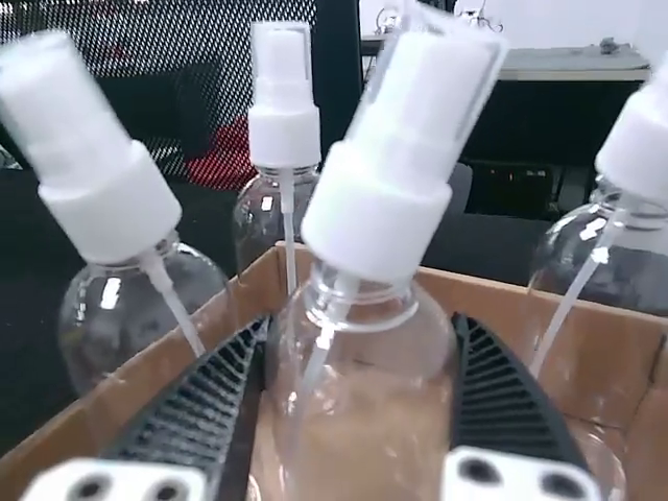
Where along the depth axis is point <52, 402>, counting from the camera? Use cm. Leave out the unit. 20.3
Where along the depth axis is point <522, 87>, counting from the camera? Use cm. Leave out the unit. 170.4
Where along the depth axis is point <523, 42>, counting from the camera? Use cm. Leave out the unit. 193.0
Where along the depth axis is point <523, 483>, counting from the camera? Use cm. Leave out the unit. 7.4
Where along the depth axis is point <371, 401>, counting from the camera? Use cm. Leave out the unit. 10.1
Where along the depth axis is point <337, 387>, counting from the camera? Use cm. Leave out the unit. 10.0
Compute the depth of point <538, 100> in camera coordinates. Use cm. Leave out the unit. 169.4
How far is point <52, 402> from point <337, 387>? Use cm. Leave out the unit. 16.2
